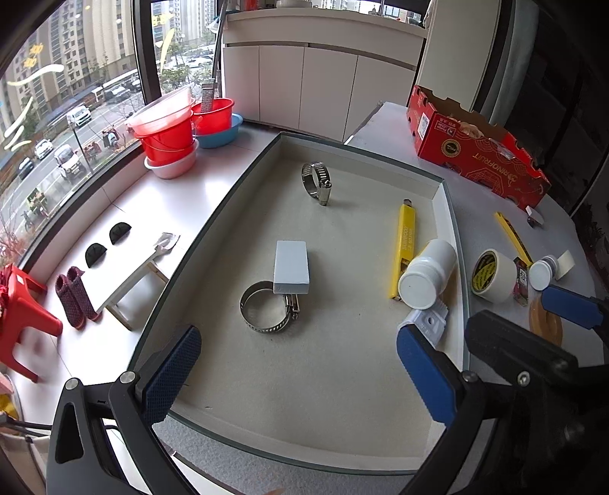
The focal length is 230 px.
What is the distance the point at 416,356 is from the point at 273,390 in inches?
3.63

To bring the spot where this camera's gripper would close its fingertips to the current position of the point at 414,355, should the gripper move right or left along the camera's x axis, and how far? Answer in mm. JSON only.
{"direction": "right", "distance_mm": 51}

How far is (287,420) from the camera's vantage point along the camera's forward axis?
0.404 feet

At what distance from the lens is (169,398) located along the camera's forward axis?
0.070 m

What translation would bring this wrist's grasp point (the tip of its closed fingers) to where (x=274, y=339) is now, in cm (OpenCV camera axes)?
(-1.6, 1.9, 2.2)

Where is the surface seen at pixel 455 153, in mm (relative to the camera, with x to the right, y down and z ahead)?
(256, -173, 290)

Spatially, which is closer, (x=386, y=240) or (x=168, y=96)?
(x=386, y=240)

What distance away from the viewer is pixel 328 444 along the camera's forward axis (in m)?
0.115

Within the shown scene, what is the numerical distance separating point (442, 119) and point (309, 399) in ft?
1.266

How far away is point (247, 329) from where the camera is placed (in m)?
0.154

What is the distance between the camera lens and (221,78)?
1177 millimetres

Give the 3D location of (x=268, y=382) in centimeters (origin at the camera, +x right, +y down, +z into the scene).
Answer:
(-2.0, 7.9, 13.6)

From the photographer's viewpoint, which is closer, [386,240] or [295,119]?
[386,240]

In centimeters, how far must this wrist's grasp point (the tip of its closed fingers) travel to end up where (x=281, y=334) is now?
3.1

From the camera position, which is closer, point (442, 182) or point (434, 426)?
point (434, 426)

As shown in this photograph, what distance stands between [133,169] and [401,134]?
136.3 centimetres

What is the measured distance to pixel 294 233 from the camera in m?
0.204

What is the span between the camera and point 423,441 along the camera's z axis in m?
0.113

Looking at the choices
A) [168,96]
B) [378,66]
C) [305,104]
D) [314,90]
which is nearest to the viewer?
[378,66]

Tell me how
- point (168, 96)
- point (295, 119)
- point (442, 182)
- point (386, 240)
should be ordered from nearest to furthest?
point (386, 240) < point (442, 182) < point (168, 96) < point (295, 119)

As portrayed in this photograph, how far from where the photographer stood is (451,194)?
0.279 m

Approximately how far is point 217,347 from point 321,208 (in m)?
0.157

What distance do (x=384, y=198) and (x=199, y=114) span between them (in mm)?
1283

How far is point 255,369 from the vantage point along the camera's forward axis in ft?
0.459

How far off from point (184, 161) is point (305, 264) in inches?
47.14

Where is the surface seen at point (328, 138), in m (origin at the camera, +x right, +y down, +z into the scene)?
(0.175, -0.720, 1.247)

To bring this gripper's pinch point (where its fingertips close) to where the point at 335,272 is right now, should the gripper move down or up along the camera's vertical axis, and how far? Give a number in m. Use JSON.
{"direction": "up", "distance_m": 0.025}
